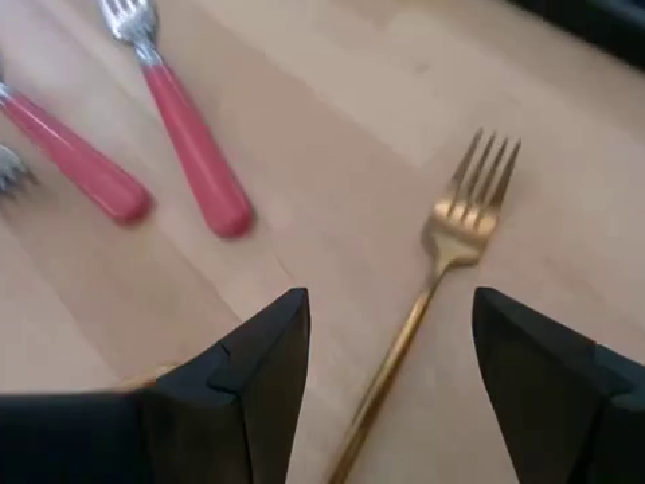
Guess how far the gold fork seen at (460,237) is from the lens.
about 16.6 centimeters

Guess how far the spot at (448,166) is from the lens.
about 17.9 centimeters

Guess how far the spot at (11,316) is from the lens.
about 18.6 centimeters

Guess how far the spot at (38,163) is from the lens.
about 21.6 centimeters

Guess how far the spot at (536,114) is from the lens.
about 18.1 centimeters

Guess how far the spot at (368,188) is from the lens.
about 18.1 centimeters

